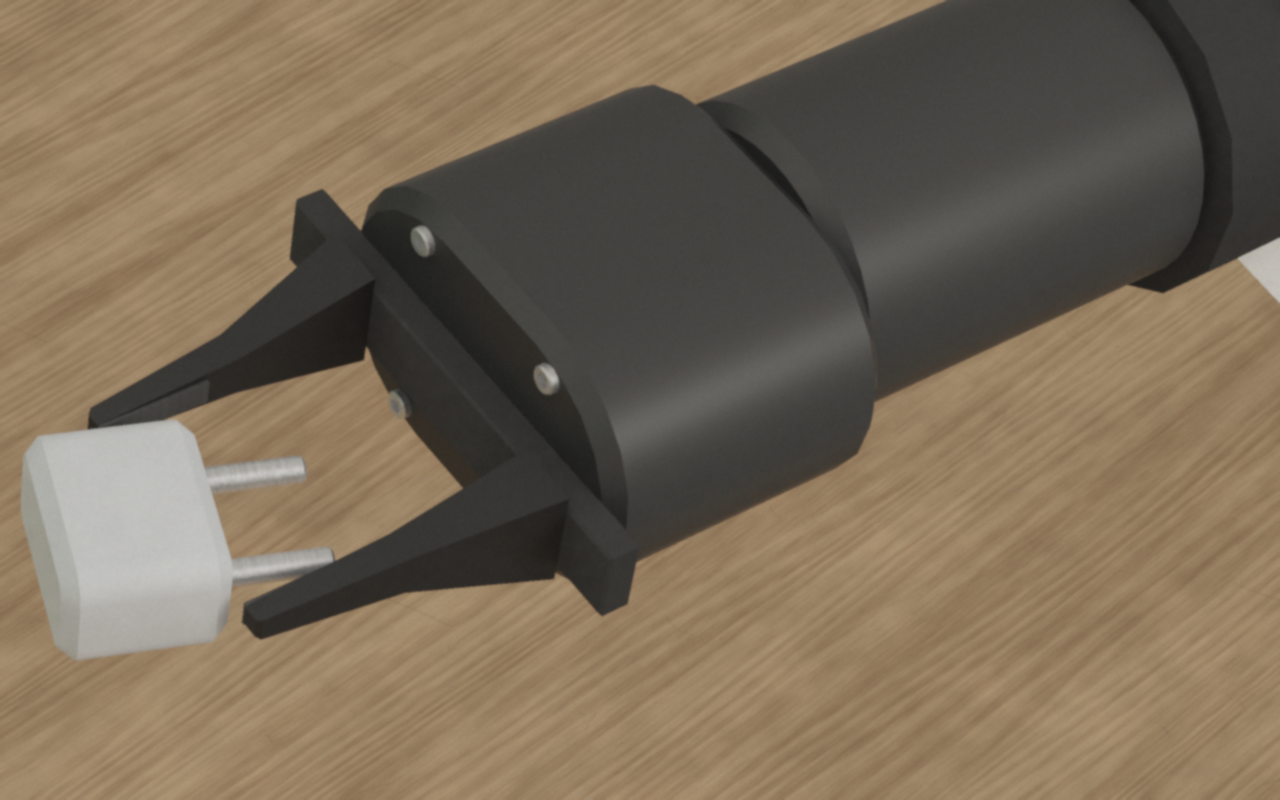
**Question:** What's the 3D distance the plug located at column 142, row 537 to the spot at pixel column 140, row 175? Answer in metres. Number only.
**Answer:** 2.00

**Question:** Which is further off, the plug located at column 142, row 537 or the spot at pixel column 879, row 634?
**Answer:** spot at pixel column 879, row 634

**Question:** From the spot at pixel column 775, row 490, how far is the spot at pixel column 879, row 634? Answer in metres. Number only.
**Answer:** 1.66

